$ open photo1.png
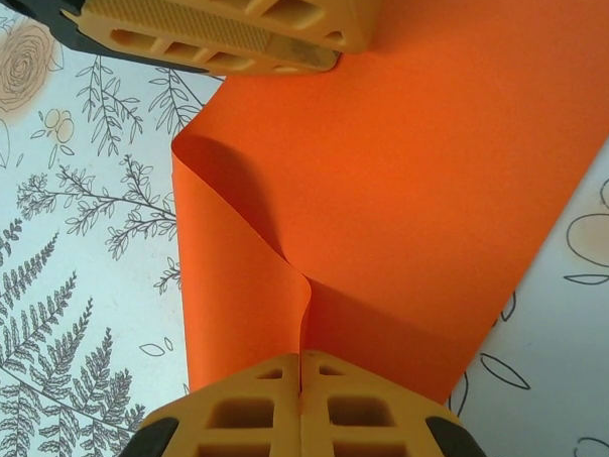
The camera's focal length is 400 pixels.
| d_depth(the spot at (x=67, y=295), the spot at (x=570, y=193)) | 49 millimetres |
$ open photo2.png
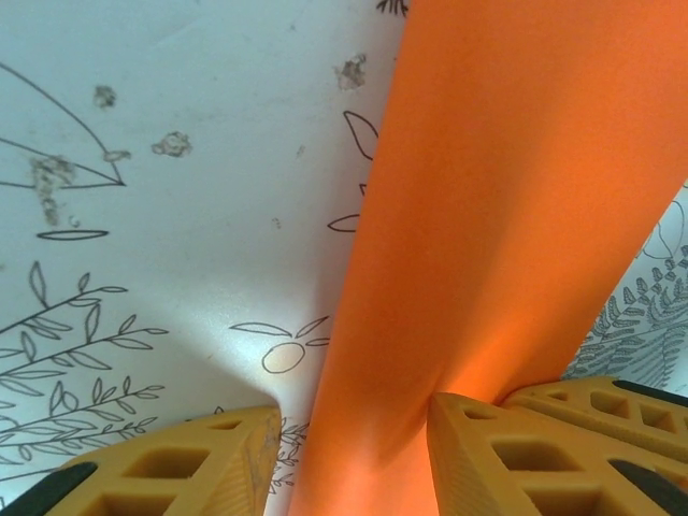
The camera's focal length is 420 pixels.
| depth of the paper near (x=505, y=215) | 81 millimetres |
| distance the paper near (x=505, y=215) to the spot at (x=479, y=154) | 16 millimetres |
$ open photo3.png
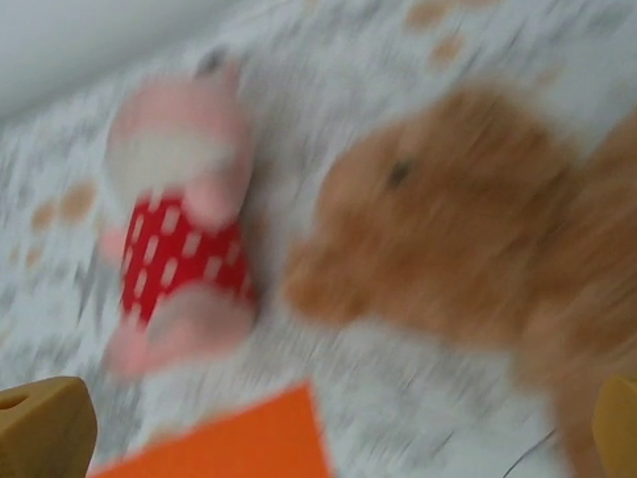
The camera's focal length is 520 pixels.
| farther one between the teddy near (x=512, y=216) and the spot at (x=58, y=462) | The teddy near (x=512, y=216) |
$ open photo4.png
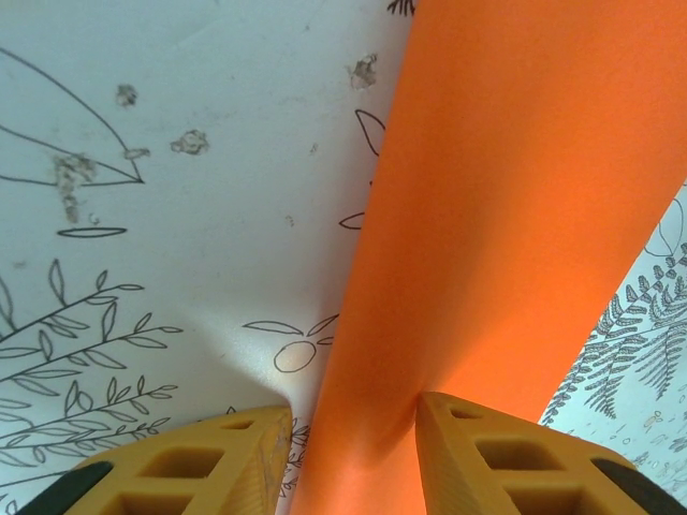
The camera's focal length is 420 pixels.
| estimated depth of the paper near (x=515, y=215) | 79 millimetres |
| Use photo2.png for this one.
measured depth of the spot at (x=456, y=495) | 76 millimetres |
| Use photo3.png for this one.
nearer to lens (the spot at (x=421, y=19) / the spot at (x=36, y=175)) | The spot at (x=421, y=19) |
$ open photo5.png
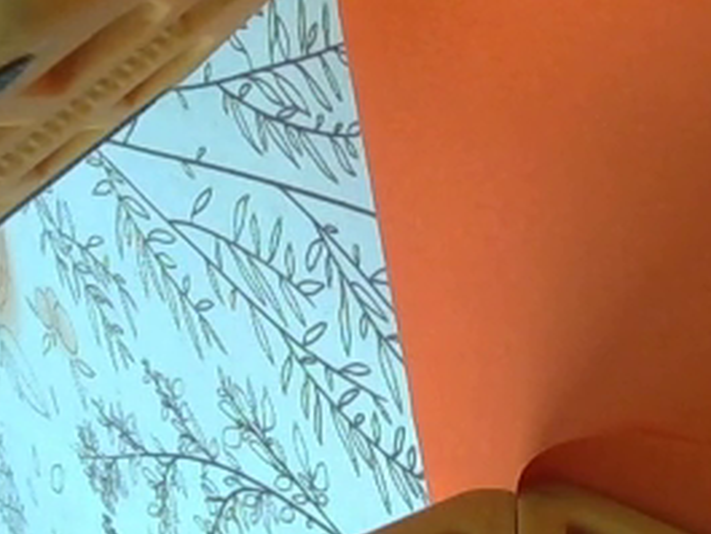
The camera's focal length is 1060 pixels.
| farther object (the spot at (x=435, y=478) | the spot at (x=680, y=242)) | The spot at (x=435, y=478) |
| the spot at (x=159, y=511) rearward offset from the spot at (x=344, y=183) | 81 millimetres |
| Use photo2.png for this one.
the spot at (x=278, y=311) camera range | 76 millimetres |
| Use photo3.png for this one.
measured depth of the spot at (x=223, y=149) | 297 millimetres |
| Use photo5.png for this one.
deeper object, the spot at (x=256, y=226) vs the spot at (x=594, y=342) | The spot at (x=256, y=226) |
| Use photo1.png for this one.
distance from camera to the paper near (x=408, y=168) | 96 millimetres |
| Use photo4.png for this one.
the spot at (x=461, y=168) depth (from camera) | 67 millimetres |
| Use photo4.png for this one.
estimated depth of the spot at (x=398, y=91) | 63 millimetres |
